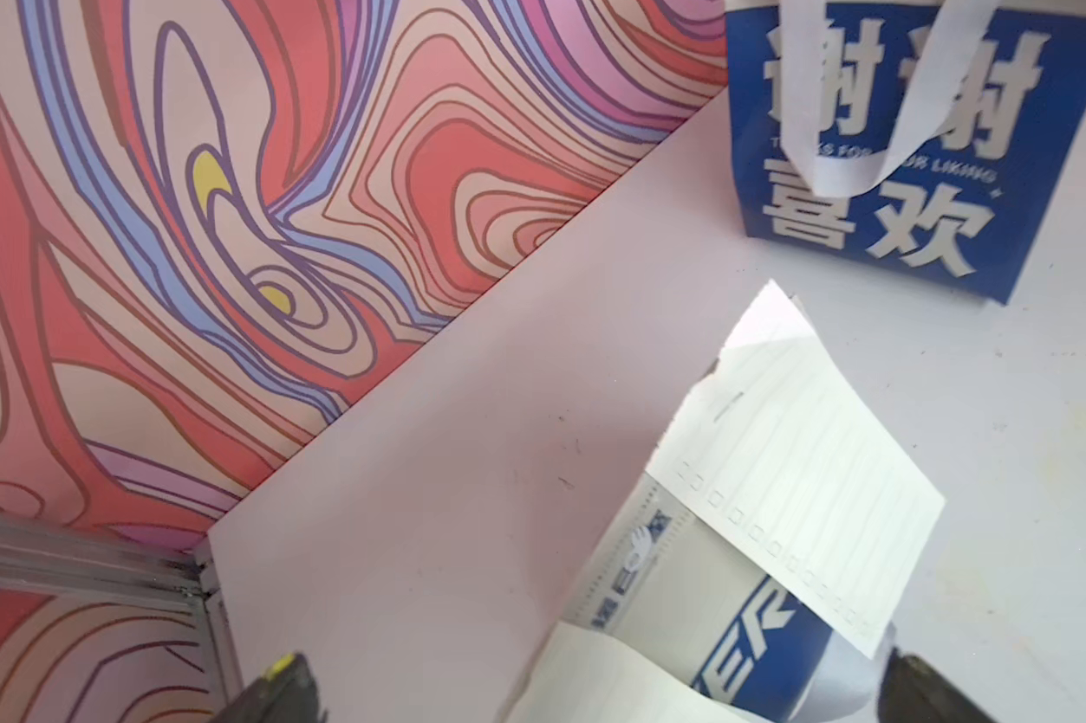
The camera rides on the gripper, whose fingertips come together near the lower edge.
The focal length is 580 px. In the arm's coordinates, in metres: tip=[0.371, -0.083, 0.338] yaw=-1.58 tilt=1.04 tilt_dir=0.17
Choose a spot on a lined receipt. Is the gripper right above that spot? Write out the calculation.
Lined receipt: pixel (777, 455)
Where the gripper would land: (701, 711)
Offset right in the picture ≈ 0.037 m
Offset up in the picture ≈ 0.071 m
Picture right, in the arm's axes = (cos(yaw), sin(yaw)) = (cos(-1.58), sin(-1.58)) = (-0.009, -1.000)
Picture up, in the arm's axes = (-sin(yaw), cos(yaw)) = (1.000, -0.009)
Move = offset right · picture right + offset up · picture up = 0.037 · (-0.009, -1.000) + 0.071 · (1.000, -0.009) = (0.071, -0.038) m
Goal = tip + move = (0.371, -0.083) + (0.071, -0.038) = (0.442, -0.121) m
Length of the move = √(0.071² + (-0.038)²) = 0.081 m
Lined up (within 0.02 m)? 0.081 ≥ 0.02, so no
